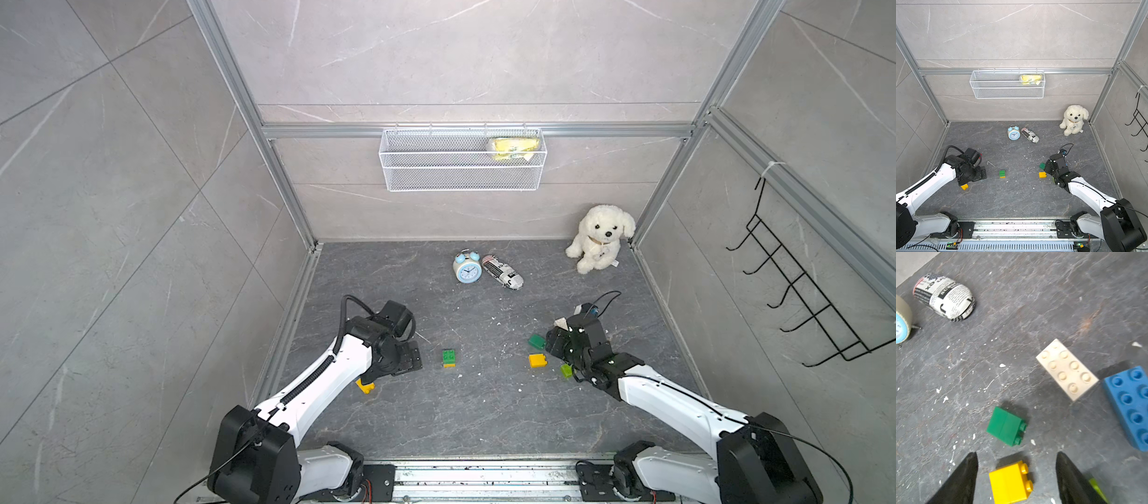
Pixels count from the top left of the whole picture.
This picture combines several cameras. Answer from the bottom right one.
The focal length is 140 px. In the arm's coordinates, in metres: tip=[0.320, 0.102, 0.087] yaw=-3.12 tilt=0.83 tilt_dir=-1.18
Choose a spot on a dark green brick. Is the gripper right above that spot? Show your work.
Dark green brick: pixel (1006, 426)
Spot straight below the gripper: (1043, 444)
Error right in the image ≈ -0.040 m
Error up in the image ≈ 0.018 m
Image right, in the arm's axes = (cos(yaw), sin(yaw)) = (cos(-3.12), sin(-3.12)) = (-1.000, -0.022)
Image up, in the arm's axes = (-sin(yaw), cos(yaw)) = (0.022, -1.000)
Move = error right · image right + error up · image up = -0.040 · (-1.000, -0.022) + 0.018 · (0.022, -1.000) = (0.040, -0.017) m
New position = tip + move = (0.320, 0.102) + (0.040, -0.017) = (0.360, 0.085) m
Distance to move = √(0.040² + (-0.017)²) = 0.043 m
Lined up (within 0.02 m)? 0.043 ≥ 0.02, so no
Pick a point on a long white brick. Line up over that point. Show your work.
Long white brick: pixel (1066, 369)
Spot straight below the gripper: (1043, 444)
Error right in the image ≈ 0.034 m
Error up in the image ≈ 0.074 m
Image right, in the arm's axes = (cos(yaw), sin(yaw)) = (cos(-3.12), sin(-3.12)) = (-1.000, -0.022)
Image up, in the arm's axes = (-sin(yaw), cos(yaw)) = (0.022, -1.000)
Move = error right · image right + error up · image up = 0.034 · (-1.000, -0.022) + 0.074 · (0.022, -1.000) = (-0.032, -0.075) m
New position = tip + move = (0.320, 0.102) + (-0.032, -0.075) = (0.288, 0.027) m
Distance to move = √((-0.032)² + (-0.075)²) = 0.082 m
Lined up to begin with (within 0.02 m)? 0.082 ≥ 0.02, so no
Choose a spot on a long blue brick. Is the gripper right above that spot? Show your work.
Long blue brick: pixel (1142, 409)
Spot straight below the gripper: (1043, 444)
Error right in the image ≈ 0.093 m
Error up in the image ≈ 0.033 m
Image right, in the arm's axes = (cos(yaw), sin(yaw)) = (cos(-3.12), sin(-3.12)) = (-1.000, -0.022)
Image up, in the arm's axes = (-sin(yaw), cos(yaw)) = (0.022, -1.000)
Move = error right · image right + error up · image up = 0.093 · (-1.000, -0.022) + 0.033 · (0.022, -1.000) = (-0.092, -0.035) m
New position = tip + move = (0.320, 0.102) + (-0.092, -0.035) = (0.228, 0.067) m
Distance to move = √((-0.092)² + (-0.035)²) = 0.098 m
Lined up (within 0.02 m)? 0.098 ≥ 0.02, so no
